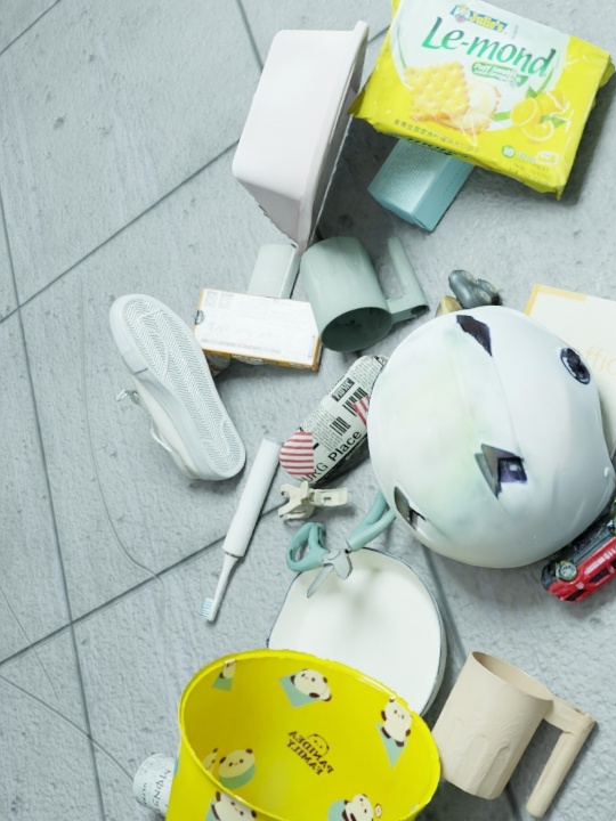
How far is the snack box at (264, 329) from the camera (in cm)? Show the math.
Edge pixels: (193, 328), (321, 344)
Physical size ~ 15.1 cm
Size in pixels = sqrt((321 - 193)**2 + (344 - 328)**2) = 129 px
Focal length ~ 1050 px
Distance from the camera = focal length * physical size / size in pixels = 1050 * 15.1 / 129 = 122.9 cm
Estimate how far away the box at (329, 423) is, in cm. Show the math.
Edge pixels: (386, 358), (287, 474)
Physical size ~ 16.3 cm
Size in pixels = sqrt((386 - 287)**2 + (474 - 358)**2) = 153 px
Distance from the camera = focal length * physical size / size in pixels = 1050 * 16.3 / 153 = 111.9 cm
